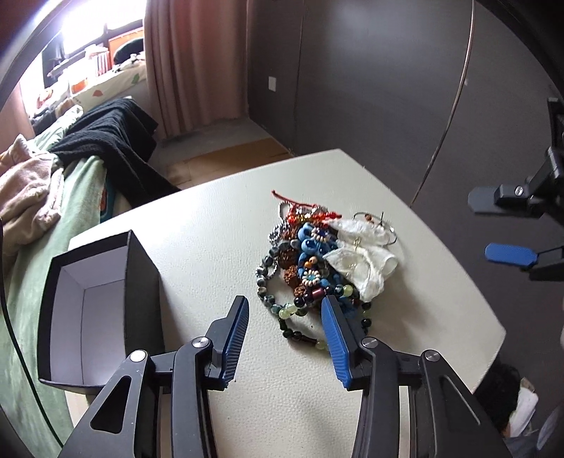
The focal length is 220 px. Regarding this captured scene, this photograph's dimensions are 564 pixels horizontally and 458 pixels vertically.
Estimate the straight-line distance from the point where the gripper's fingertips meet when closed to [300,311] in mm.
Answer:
23

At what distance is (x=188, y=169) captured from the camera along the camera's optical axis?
1.025m

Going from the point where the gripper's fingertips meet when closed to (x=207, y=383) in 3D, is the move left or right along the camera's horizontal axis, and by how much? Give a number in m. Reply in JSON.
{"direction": "left", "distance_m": 0.027}

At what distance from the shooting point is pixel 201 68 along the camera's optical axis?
94.7cm

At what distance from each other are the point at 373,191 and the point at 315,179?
76mm

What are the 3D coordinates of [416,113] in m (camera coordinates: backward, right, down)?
(-0.421, 0.355, -0.353)

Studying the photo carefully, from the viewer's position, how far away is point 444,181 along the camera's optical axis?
0.436m

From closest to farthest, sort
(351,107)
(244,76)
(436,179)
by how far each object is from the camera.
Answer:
(436,179) < (351,107) < (244,76)

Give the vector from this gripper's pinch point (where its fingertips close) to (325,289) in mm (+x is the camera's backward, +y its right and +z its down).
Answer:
(-11, 28, -5)

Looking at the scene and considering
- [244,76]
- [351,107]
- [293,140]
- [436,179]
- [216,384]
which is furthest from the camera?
[244,76]

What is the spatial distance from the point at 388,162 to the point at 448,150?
0.223 metres

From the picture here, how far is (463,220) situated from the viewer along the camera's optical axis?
1.369 feet

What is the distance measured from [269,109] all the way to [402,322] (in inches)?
52.50

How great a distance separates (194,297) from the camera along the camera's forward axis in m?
0.165

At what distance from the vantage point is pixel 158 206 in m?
0.228

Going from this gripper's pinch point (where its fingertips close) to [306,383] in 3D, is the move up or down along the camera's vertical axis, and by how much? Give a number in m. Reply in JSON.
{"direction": "down", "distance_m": 0.061}

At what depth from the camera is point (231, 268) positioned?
18.4cm

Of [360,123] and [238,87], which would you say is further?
[238,87]

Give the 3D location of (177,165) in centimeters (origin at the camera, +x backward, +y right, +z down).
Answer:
(-105.7, -59.6, -44.8)

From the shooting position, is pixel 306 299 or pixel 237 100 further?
pixel 237 100

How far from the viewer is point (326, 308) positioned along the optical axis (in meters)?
0.103

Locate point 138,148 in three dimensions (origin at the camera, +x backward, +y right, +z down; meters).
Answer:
(-0.733, -0.646, -0.431)

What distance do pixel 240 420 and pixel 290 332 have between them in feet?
0.248

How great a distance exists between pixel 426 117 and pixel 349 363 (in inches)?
23.99

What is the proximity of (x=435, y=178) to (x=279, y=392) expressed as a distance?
1.972 feet

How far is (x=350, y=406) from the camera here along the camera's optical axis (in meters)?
0.116

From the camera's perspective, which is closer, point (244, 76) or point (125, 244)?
point (125, 244)
